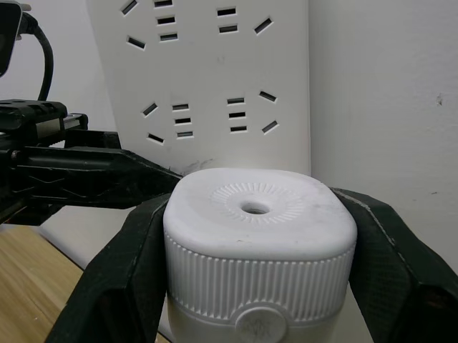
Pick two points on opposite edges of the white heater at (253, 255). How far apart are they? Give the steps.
Real span ≈ 4.9 cm
Edges: (165, 253), (352, 258)
Span in pixels = √((352 − 165)² + (258 − 253)²) = 187 px
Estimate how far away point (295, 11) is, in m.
0.097
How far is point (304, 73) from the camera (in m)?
0.107
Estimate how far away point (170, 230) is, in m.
0.071
